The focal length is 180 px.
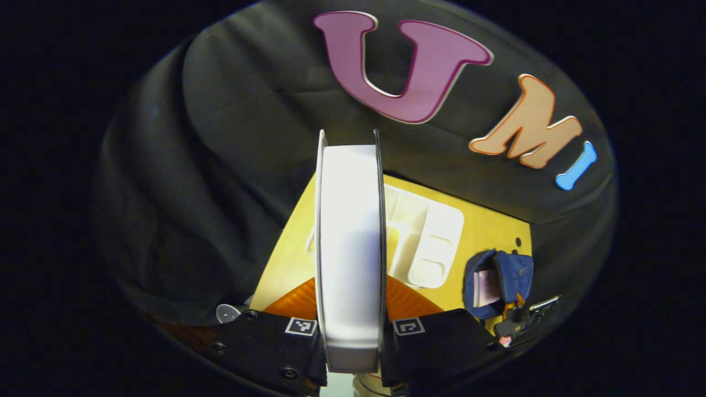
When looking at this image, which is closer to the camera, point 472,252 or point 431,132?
point 431,132

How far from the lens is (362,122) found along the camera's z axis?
464 mm

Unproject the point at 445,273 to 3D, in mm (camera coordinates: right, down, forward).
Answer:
(228, 202, 359)

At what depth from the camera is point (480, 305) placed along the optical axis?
419mm

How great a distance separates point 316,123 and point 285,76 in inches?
8.13

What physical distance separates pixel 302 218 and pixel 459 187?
62.6 centimetres

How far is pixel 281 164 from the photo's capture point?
0.62 meters

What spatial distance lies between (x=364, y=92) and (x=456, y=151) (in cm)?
32.0

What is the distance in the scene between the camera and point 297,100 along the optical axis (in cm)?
40.3

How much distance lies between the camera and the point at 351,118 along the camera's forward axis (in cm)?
45.8

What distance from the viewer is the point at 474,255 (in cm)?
58.3

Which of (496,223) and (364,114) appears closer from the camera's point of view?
(364,114)

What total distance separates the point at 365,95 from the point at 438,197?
571 millimetres

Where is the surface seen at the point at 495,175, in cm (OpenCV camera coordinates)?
(49.6, -10.1, 46.5)

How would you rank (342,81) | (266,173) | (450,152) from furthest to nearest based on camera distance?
(266,173), (450,152), (342,81)

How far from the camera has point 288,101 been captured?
402 millimetres

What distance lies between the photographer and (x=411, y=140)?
47.5 cm

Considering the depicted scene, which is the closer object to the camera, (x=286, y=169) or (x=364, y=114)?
(x=364, y=114)

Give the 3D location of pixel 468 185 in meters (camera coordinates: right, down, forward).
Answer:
(0.446, -0.068, 0.583)

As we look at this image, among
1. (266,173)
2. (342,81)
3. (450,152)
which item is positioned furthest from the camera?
(266,173)

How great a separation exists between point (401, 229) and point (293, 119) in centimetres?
55.4

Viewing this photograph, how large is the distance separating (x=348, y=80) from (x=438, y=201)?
24.74 inches

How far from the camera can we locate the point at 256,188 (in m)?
0.67
